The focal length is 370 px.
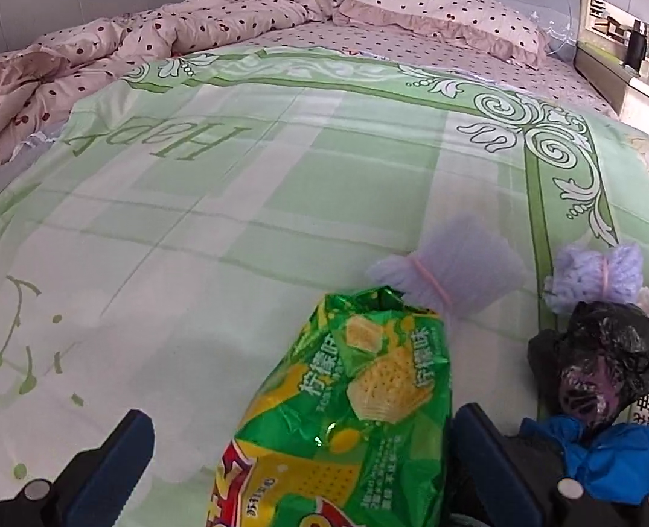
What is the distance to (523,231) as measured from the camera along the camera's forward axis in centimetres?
27.2

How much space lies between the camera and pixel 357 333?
0.14 metres

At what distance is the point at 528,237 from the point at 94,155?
0.45 metres

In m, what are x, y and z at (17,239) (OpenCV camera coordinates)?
(-0.285, -0.033, 0.260)

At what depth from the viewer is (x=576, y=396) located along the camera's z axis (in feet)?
0.48

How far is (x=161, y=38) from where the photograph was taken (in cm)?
76.1

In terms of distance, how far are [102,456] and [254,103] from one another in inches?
16.76

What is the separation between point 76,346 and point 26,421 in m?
0.06

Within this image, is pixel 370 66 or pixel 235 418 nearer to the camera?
pixel 235 418

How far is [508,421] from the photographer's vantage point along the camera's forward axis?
163 mm

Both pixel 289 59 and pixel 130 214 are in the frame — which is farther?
pixel 289 59

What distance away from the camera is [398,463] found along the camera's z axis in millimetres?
99

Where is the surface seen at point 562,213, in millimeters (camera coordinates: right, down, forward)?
(219, -53, 290)

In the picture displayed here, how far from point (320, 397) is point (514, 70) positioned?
1218mm

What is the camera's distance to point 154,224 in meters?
0.27

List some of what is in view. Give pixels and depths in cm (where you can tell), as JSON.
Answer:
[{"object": "blue glove", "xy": [616, 463]}, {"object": "pink spotted quilt", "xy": [70, 72], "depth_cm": 63.6}, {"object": "green bedspread", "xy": [192, 234], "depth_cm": 26.0}]

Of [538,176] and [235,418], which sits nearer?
[235,418]

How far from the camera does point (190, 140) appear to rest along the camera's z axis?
1.201 feet
